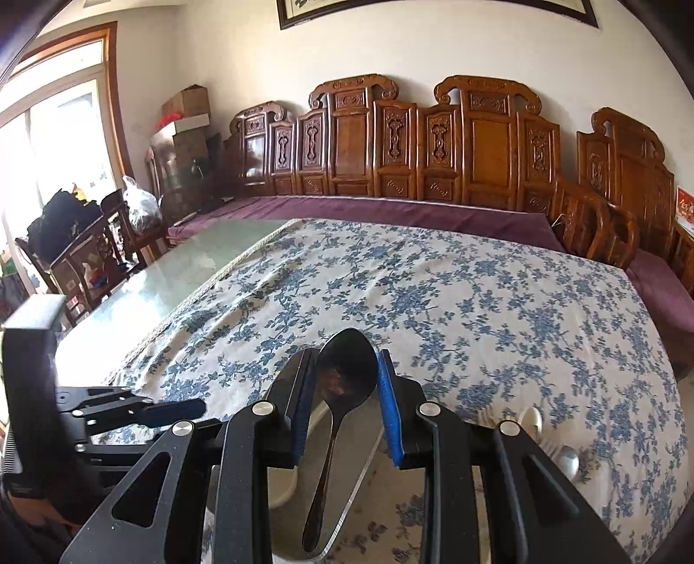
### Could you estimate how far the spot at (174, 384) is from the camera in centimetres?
Roughly 32.4 cm.

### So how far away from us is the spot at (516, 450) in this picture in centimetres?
Roughly 5.3 cm.

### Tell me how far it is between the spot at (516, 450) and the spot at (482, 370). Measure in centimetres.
Roughly 27.9 cm.

